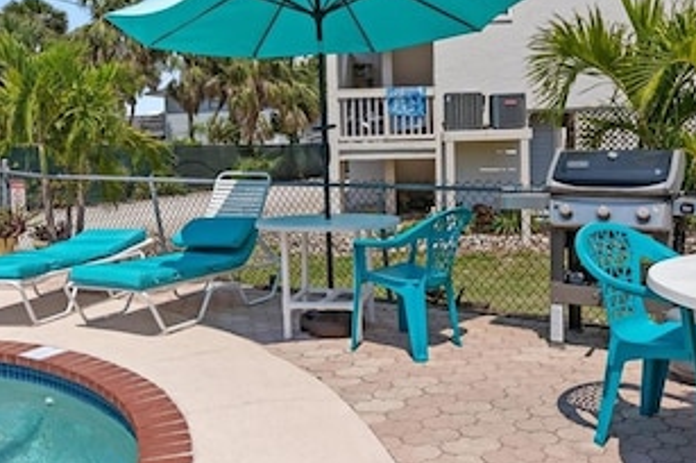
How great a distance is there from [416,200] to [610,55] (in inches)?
385

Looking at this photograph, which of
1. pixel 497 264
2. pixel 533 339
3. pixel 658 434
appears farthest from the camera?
pixel 497 264

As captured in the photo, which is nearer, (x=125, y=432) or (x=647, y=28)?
(x=125, y=432)

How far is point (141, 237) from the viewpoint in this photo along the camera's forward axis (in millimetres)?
6281

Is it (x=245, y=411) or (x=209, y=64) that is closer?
(x=245, y=411)

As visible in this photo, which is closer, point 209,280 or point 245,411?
point 245,411

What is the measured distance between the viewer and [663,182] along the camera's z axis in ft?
13.8

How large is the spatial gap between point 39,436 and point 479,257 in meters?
7.71

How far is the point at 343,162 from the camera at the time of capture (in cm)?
1420

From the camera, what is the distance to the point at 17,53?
8623 mm

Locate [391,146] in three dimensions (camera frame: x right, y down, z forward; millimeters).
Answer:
(799, -1586, 13353)

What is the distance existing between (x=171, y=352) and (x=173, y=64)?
24.2 m

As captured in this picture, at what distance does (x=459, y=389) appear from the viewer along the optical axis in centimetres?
398

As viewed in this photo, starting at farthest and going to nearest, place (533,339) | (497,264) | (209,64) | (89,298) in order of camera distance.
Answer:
1. (209,64)
2. (497,264)
3. (89,298)
4. (533,339)

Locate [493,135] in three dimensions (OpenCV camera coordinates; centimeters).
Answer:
(263, -176, 1302)

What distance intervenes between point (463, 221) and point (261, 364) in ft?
4.97

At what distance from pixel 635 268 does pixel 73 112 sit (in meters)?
7.27

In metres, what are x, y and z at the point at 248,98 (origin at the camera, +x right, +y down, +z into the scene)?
(-3.55, -4.75, 25.69)

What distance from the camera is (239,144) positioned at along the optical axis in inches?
1044

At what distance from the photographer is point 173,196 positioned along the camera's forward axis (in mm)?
20962

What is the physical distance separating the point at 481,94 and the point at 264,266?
21.4ft

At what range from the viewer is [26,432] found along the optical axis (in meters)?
4.12

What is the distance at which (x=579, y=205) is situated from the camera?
4.48 metres
